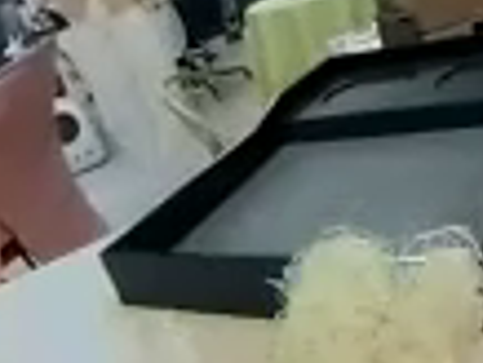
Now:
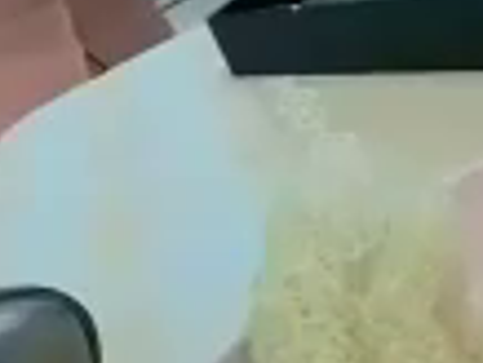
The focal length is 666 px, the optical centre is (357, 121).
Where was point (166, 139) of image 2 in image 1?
[56, 362]
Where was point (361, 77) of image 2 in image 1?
[231, 317]
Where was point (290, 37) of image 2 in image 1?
[171, 277]
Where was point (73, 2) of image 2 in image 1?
out of view
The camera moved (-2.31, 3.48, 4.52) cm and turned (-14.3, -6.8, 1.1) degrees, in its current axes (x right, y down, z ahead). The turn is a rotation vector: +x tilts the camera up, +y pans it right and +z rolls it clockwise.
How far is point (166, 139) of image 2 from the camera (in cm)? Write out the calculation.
Match in image 1: (56, 362)
Lens distortion: too large to triangulate
Depth by eye: about 31.3 cm
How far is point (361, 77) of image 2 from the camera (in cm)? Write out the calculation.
Match in image 1: (231, 317)
Lens distortion: too large to triangulate
Depth by eye: about 29.4 cm
